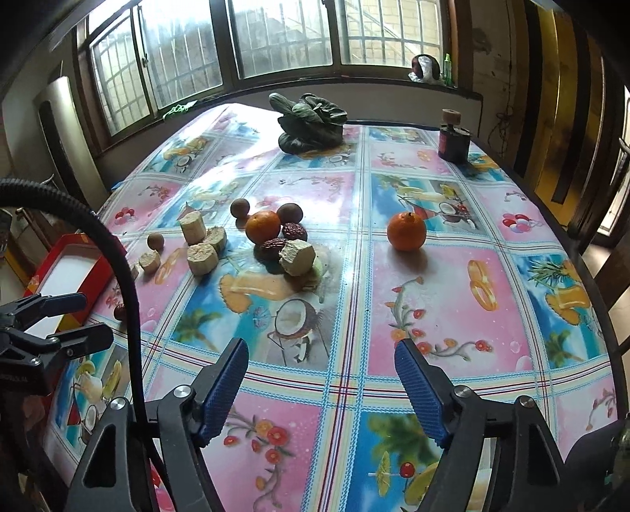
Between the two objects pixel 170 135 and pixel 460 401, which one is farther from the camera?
pixel 170 135

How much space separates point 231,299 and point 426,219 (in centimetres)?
20.5

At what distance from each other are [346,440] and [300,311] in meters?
0.095

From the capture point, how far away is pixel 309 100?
0.397 meters

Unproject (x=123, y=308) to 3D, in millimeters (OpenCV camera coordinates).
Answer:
(-187, 28, 178)

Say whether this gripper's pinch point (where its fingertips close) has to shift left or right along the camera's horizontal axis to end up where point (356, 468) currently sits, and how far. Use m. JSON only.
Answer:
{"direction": "right", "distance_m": 0.020}

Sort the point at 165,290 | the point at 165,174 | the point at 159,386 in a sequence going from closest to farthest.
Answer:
the point at 159,386 → the point at 165,290 → the point at 165,174

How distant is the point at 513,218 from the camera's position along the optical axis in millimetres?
221

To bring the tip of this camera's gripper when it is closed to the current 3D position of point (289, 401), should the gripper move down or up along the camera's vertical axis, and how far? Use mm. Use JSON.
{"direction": "down", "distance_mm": 36}

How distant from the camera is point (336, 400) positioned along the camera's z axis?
0.130m

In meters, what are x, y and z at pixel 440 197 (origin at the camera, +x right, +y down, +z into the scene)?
(0.152, -0.102, 0.259)

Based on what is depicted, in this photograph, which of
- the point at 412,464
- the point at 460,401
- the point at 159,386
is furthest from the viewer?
the point at 159,386

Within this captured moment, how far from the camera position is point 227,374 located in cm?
8.5

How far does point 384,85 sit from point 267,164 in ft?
3.313

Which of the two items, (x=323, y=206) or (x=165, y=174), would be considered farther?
(x=165, y=174)

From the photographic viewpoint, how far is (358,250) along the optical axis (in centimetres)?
21.1

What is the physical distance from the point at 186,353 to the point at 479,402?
0.182 m

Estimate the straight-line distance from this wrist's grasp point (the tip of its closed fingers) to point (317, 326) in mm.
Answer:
36

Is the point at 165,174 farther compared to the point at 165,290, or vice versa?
the point at 165,174

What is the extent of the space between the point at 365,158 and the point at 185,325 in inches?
13.58

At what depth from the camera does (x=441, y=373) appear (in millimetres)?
80

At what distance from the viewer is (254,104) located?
1027 millimetres

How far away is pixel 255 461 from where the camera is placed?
4.22 inches

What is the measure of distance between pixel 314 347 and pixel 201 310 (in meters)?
0.100

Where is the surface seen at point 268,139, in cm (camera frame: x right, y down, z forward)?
(-10.3, -29.9, 44.7)

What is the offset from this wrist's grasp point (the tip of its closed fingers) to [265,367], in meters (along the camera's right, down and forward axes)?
(-0.035, 0.020, 0.019)

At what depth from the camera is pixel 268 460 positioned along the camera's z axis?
0.353 ft
